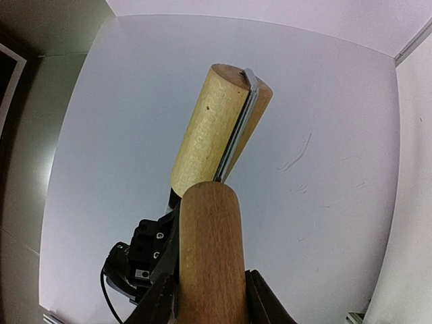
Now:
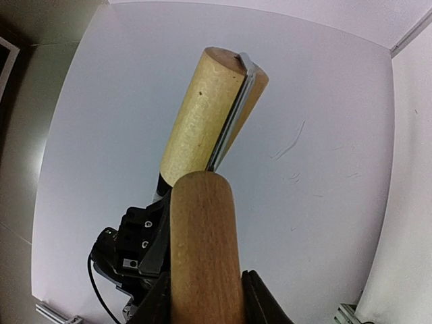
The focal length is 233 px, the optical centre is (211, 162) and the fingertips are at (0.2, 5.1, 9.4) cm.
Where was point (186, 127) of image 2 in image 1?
[195, 141]
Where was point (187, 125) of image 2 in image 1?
[196, 139]
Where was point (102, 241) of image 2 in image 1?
[114, 255]
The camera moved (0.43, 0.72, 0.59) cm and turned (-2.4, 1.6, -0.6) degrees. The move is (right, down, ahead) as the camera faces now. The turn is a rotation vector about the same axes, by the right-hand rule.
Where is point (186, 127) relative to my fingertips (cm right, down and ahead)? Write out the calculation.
Same point in image 1: (195, 141)
Lens distortion: small
Corrected for the turn = (195, 141) rotated by (2.4, -1.6, 0.6) degrees = (189, 131)
Parallax in y = 131 - 127 = 4 px, too small to triangulate
Depth by eye ≈ 13.4 cm
Right of the camera = (x - centre x) × depth / focal length = (186 - 211) × 13.4 / 233 = -1.4 cm
Down from the camera = (y - centre y) × depth / focal length = (127 - 162) × 13.4 / 233 = -2.0 cm
Offset = (right, down, depth) - fingertips = (-1.4, -2.0, 13.4) - (0.2, 5.1, 9.4) = (-1.6, -7.1, 4.0) cm
Would closing now pinch that exact spot? no
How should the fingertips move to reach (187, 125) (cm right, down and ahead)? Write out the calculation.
Same point in image 1: (196, 139)
Lens distortion: small
Corrected for the turn = (196, 139) rotated by (2.4, -1.6, 0.6) degrees = (190, 129)
Parallax in y = 129 - 125 = 4 px, too small to triangulate
Depth by eye ≈ 13.3 cm
Right of the camera = (x - centre x) × depth / focal length = (187 - 211) × 13.3 / 233 = -1.4 cm
Down from the camera = (y - centre y) × depth / focal length = (125 - 162) × 13.3 / 233 = -2.1 cm
Offset = (right, down, depth) - fingertips = (-1.4, -2.1, 13.3) - (0.2, 5.1, 9.4) = (-1.6, -7.2, 3.9) cm
Would closing now pinch that exact spot? no
